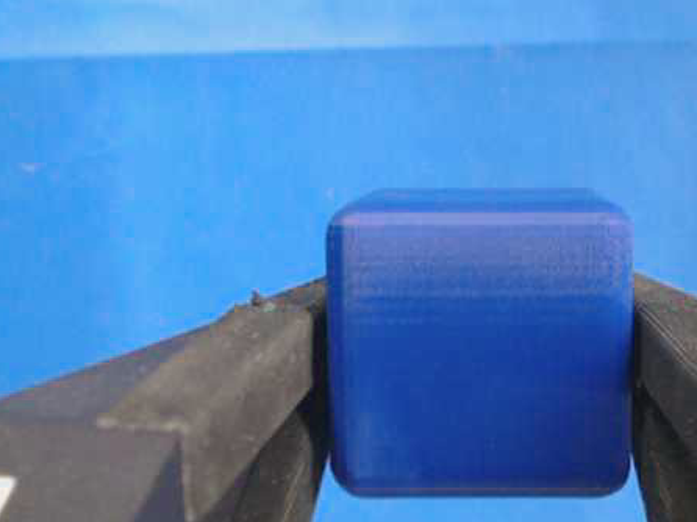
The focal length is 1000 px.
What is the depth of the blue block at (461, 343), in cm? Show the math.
Physical span ≈ 4.2 cm
Endpoints: (327, 343), (632, 343)
Span in pixels = 632 − 327 = 305 px
Distance = focal length × physical span ÷ span in pixels = 1000 × 4.2 ÷ 305 = 13.8 cm
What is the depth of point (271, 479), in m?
0.13
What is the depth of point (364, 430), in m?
0.14
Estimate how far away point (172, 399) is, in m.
0.10
